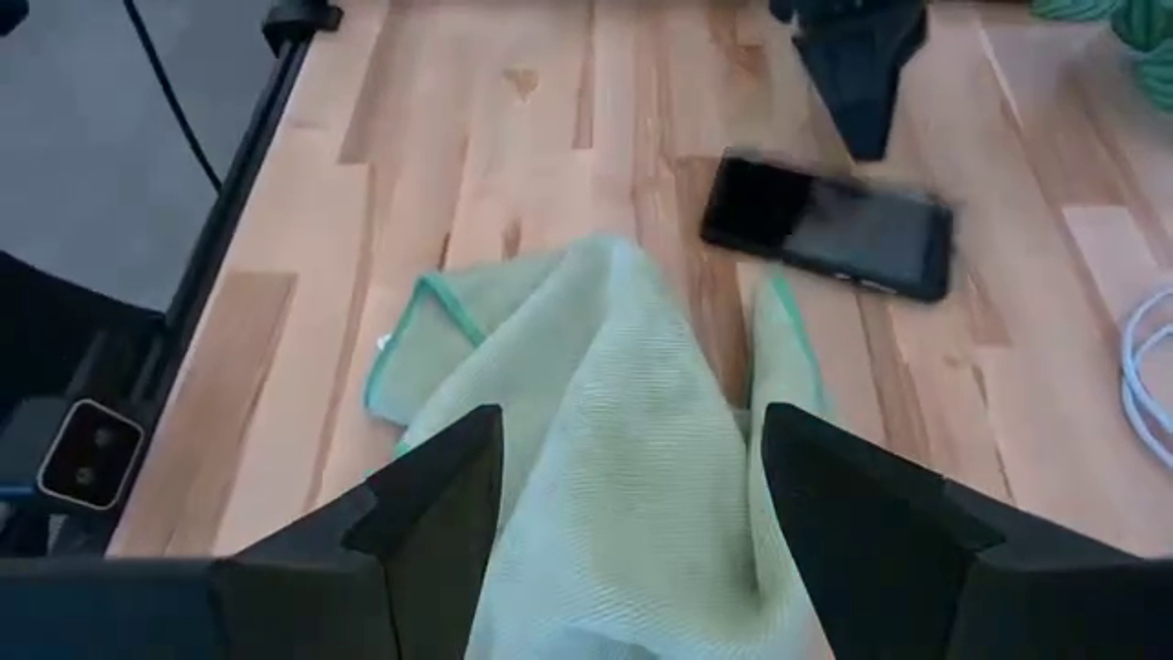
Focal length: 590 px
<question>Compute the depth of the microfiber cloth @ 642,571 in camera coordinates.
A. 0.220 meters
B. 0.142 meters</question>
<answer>A</answer>
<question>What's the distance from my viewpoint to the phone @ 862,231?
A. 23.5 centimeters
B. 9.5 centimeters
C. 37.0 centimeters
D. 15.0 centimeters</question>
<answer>C</answer>
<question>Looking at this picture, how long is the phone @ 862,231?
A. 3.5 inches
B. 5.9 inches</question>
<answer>B</answer>
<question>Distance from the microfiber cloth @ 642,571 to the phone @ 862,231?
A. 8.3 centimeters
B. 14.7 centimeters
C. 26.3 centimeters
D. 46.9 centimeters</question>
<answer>C</answer>
